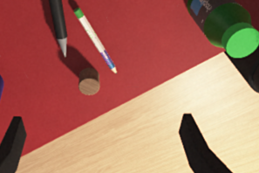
[INFO] the pencil at column 94, row 39 or the bottle at column 222, row 20 closer to end-of-arm tool: the bottle
